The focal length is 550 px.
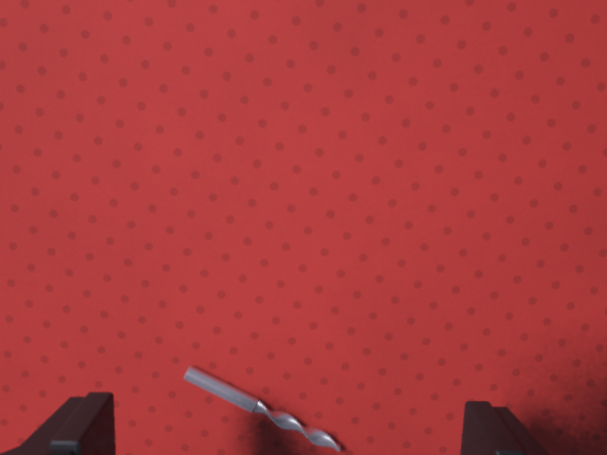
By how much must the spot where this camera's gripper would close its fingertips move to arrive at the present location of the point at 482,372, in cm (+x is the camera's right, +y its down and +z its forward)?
(6.4, -0.1, 6.0)

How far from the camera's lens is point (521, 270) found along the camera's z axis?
0.182m

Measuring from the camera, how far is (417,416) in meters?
0.191

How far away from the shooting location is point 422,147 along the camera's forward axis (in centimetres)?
17.5

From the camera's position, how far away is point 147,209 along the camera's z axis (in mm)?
180

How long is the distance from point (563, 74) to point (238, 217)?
11.1cm

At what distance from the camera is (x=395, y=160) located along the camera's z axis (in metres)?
0.176

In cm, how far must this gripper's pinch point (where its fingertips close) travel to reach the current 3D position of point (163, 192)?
9.0

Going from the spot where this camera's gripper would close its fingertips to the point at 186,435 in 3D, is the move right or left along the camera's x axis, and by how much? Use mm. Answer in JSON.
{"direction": "left", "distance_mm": 38}

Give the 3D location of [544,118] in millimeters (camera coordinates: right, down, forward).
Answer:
(75, -34, 173)

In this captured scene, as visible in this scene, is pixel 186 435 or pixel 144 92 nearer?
pixel 144 92

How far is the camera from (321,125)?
0.573ft

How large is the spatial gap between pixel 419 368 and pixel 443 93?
0.091m

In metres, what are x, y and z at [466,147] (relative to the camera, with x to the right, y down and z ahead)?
(0.051, -0.025, 0.175)

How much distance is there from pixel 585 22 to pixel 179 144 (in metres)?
0.130

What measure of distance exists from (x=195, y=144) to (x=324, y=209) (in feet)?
0.151

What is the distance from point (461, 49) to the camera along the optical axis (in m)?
0.170

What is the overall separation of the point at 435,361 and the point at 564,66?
103 mm

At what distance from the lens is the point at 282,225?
7.10 inches

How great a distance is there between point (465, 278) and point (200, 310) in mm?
88

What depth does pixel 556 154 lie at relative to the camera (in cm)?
17.5

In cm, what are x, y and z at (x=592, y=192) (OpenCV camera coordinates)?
(9.2, -1.1, 17.7)
